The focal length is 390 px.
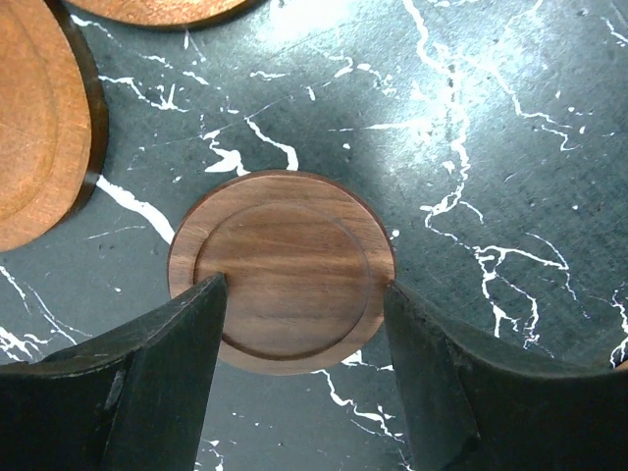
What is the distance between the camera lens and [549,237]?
15.2 centimetres

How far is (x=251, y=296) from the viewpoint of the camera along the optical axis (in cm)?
14.5

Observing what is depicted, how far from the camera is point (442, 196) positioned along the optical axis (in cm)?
14.6

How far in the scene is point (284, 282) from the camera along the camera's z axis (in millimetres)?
143

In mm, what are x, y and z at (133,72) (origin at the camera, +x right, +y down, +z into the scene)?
(-58, -56, 128)

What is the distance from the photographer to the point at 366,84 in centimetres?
13.1

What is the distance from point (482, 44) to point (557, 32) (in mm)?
25

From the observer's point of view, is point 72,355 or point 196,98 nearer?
point 72,355

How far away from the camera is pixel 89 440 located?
0.06 meters

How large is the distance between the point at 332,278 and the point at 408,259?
0.04 metres

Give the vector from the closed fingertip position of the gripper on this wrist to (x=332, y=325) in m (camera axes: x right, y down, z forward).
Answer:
(0.012, 0.015, 0.001)

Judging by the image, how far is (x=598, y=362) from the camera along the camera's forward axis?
0.578ft

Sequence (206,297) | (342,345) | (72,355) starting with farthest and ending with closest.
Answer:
(342,345) > (206,297) > (72,355)

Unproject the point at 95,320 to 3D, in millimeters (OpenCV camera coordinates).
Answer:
(-91, 35, 164)

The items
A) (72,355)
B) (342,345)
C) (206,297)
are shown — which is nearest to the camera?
(72,355)

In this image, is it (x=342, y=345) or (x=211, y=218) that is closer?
(x=211, y=218)

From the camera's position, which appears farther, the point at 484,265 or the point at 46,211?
the point at 484,265

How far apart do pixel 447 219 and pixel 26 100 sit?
15.2cm

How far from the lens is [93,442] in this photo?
6.4 centimetres

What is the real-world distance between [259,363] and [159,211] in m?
0.07

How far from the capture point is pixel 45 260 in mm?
153

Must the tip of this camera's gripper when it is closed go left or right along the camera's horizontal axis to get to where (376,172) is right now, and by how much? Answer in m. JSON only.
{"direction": "right", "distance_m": 0.027}

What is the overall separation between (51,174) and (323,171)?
0.09m

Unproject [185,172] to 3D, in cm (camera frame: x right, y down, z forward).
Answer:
(-4.4, -2.4, 14.1)

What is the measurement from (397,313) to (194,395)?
0.219 ft

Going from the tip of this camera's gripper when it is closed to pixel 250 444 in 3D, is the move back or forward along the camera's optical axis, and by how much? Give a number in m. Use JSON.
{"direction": "forward", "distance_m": 0.043}

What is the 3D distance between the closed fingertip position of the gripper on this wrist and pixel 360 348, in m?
0.05
